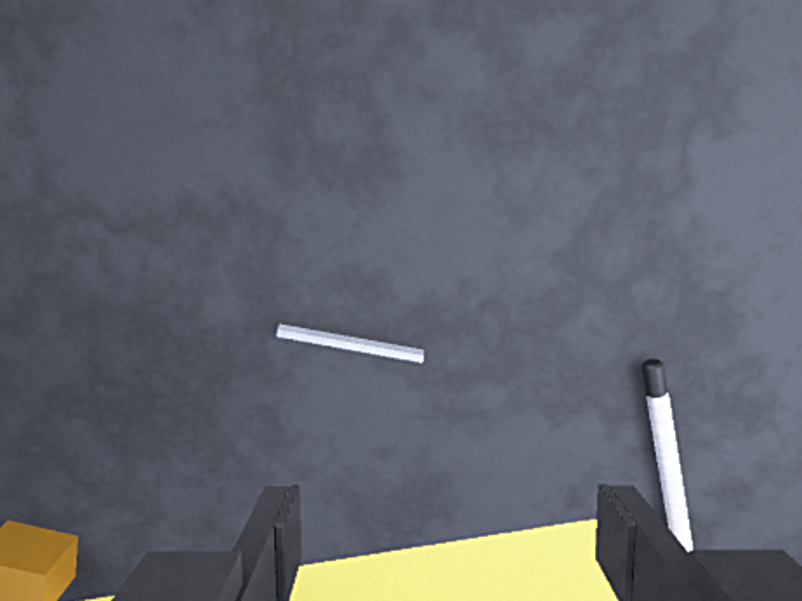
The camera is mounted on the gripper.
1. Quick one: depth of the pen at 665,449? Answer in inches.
10.0 in.
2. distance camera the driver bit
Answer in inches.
9.8 in.
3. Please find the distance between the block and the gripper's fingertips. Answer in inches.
9.3 in.
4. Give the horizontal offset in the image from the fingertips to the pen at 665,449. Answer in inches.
Right by 4.0 in.
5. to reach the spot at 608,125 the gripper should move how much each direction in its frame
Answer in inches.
Right by 2.6 in; up by 4.1 in; forward by 4.0 in.
